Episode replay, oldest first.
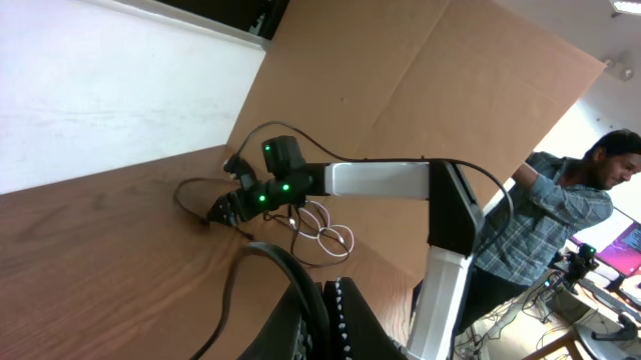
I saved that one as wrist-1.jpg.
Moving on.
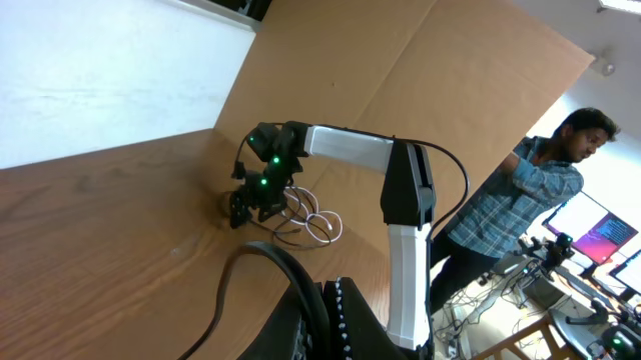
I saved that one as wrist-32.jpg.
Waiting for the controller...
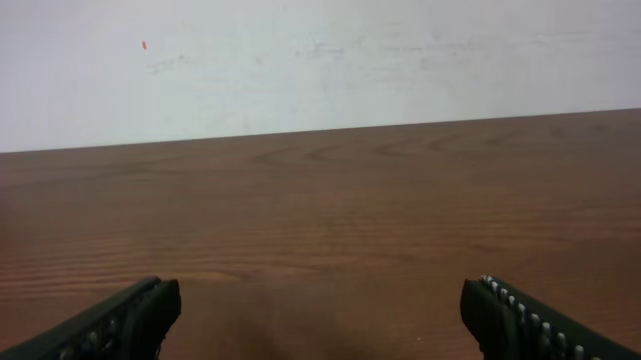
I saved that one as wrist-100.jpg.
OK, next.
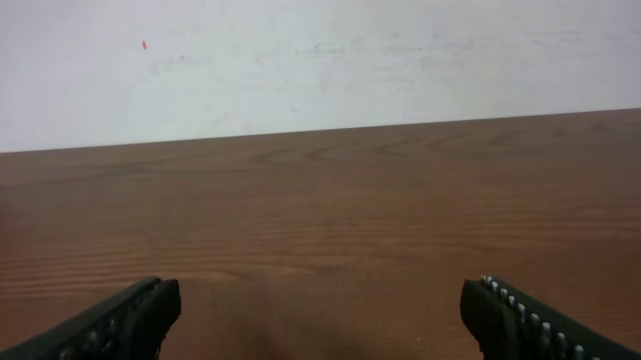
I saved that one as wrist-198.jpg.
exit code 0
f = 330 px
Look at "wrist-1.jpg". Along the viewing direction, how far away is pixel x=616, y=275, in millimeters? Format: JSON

{"estimate_mm": 1924}

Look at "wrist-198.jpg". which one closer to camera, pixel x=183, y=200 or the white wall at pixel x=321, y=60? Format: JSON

{"estimate": "pixel x=183, y=200"}

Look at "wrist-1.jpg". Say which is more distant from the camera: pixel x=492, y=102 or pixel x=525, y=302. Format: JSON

{"estimate": "pixel x=525, y=302"}

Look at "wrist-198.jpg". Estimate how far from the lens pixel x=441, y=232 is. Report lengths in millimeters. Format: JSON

{"estimate_mm": 367}

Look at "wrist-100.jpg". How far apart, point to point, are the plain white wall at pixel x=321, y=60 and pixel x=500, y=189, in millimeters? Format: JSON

{"estimate_mm": 343}

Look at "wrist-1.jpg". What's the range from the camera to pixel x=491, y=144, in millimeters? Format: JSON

{"estimate_mm": 906}

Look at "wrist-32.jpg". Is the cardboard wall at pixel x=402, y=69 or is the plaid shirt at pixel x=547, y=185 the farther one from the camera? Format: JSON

{"estimate": "plaid shirt"}

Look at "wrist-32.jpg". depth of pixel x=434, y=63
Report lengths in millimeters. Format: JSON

{"estimate_mm": 892}

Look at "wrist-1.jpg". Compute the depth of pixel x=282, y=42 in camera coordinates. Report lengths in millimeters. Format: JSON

{"estimate_mm": 1019}

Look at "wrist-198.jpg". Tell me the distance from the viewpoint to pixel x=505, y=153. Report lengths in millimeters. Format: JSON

{"estimate_mm": 526}

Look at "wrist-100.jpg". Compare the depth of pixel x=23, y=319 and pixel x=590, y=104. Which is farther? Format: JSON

{"estimate": "pixel x=590, y=104"}

